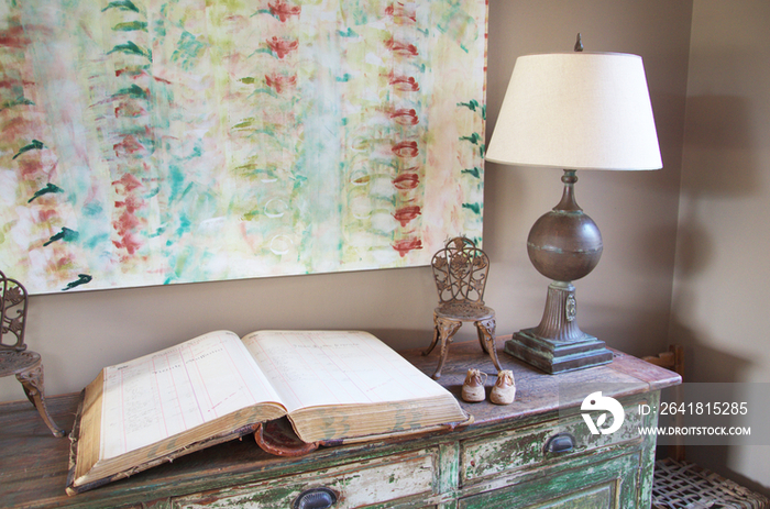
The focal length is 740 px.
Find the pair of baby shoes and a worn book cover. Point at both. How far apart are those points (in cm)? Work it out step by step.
Pair of baby shoes: pixel (497, 390), depth ≈ 144.0 cm
Worn book cover: pixel (249, 397), depth ≈ 123.7 cm
Gap across the image ≈ 45.0 cm
Depth gap = 144.0 − 123.7 = 20.3 cm
Distance = √(gap across the image² + depth gap²) = √(45.0² + 20.3²) = 49.4 cm
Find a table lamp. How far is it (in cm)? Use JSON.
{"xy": [572, 140], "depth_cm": 146.3}
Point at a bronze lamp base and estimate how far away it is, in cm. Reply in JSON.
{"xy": [562, 264], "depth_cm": 160.6}
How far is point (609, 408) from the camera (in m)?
1.52
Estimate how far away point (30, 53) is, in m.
1.40
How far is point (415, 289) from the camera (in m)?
1.80
